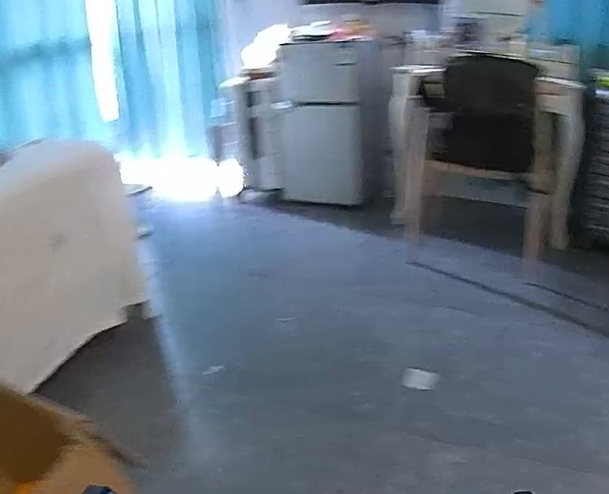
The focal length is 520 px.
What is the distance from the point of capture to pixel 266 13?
2693 mm

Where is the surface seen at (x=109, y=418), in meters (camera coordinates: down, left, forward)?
(0.425, 0.506, 1.223)

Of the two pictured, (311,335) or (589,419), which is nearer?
(589,419)

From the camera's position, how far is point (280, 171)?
101.93 inches

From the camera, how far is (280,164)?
101.00 inches

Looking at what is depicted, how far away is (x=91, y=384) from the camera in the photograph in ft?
4.472

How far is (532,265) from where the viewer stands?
1750 millimetres

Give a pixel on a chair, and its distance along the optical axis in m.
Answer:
(481, 148), 1.605 m

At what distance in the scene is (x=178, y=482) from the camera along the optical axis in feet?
3.318

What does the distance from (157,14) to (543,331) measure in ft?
9.482

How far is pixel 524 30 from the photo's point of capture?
209.2 centimetres

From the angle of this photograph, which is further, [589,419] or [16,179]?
[16,179]

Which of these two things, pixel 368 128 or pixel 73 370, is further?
pixel 368 128

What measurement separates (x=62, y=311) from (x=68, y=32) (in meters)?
2.452

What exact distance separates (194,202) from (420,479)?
2142 millimetres

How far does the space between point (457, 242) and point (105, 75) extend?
259.2 cm

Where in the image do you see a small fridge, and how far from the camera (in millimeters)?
(325,148), 2430 millimeters

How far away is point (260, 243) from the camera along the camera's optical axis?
218.4 centimetres

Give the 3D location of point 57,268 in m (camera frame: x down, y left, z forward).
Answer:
(0.036, 0.649, 1.269)
